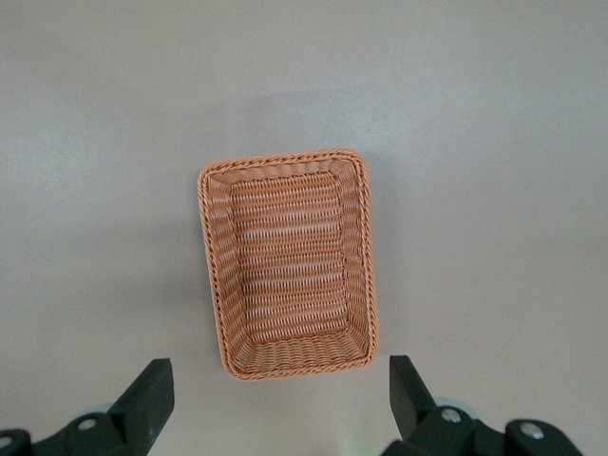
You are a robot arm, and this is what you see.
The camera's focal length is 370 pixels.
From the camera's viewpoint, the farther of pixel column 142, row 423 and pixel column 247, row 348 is pixel column 247, row 348.
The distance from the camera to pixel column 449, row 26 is 54.7 centimeters.
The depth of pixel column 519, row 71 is 56.0 centimeters.
